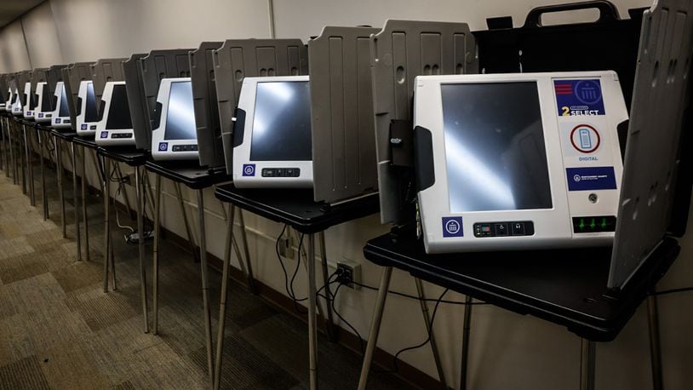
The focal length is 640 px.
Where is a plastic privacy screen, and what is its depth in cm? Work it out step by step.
Location: (398, 88)
Edge pixels: (382, 221), (428, 22)
Size in pixels = √((428 - 382)² + (221 - 22)²) = 204 px
Real size ≈ 45.9 cm
Distance = focal length × real size / size in pixels = 640 × 45.9 / 204 = 144.0 cm
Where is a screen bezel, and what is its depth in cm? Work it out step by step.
Location: (542, 133)
Edge pixels: (478, 82), (518, 209)
Size in pixels = √((518 - 478)² + (209 - 82)²) = 133 px
Real size ≈ 27.7 cm
Distance = focal length × real size / size in pixels = 640 × 27.7 / 133 = 133.3 cm
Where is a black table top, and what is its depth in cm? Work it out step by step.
Location: (532, 281)
Edge pixels: (363, 253), (644, 296)
Size in pixels = √((644 - 363)² + (296 - 253)²) = 284 px
Real size ≈ 53.1 cm
Distance = focal length × real size / size in pixels = 640 × 53.1 / 284 = 119.7 cm
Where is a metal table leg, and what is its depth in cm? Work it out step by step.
Location: (141, 244)
Edge pixels: (138, 166), (145, 331)
Size in pixels = √((145 - 138)² + (331 - 166)²) = 165 px
Real size ≈ 66.0 cm
Distance = focal length × real size / size in pixels = 640 × 66.0 / 165 = 256.0 cm
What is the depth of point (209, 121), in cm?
215.4
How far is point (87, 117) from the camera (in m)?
3.241
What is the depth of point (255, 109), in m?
1.891
